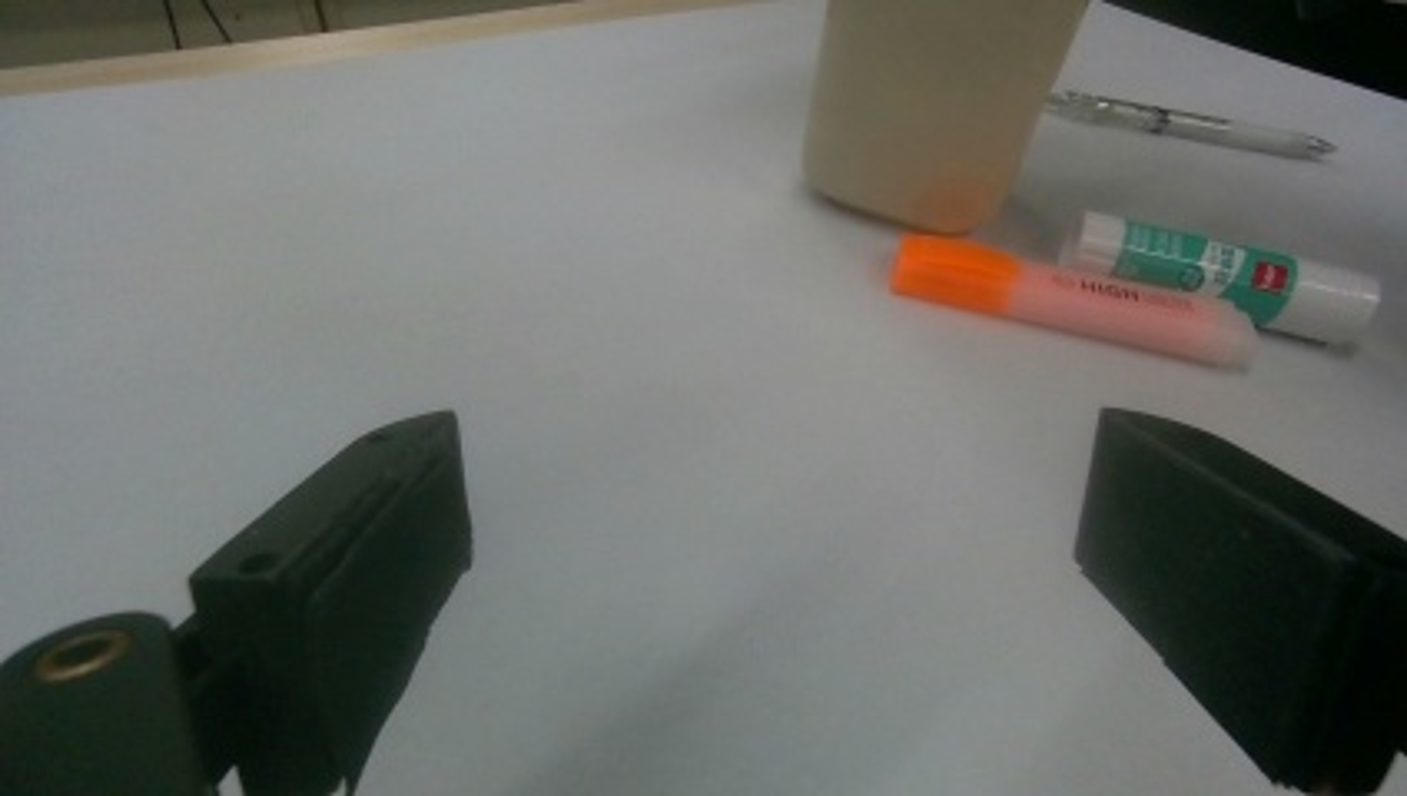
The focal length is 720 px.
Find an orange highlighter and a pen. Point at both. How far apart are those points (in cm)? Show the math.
Orange highlighter: at (954, 273), depth ≈ 24.7 cm
Pen: at (1086, 107), depth ≈ 38.3 cm
Difference across the image ≈ 16.4 cm
Depth difference = 38.3 - 24.7 = 13.6 cm
Distance = √(difference across the image² + depth difference²) = √(16.4² + 13.6²) = 21.3 cm
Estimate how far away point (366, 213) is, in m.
0.263
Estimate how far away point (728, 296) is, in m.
0.247
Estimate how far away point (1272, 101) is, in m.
0.431
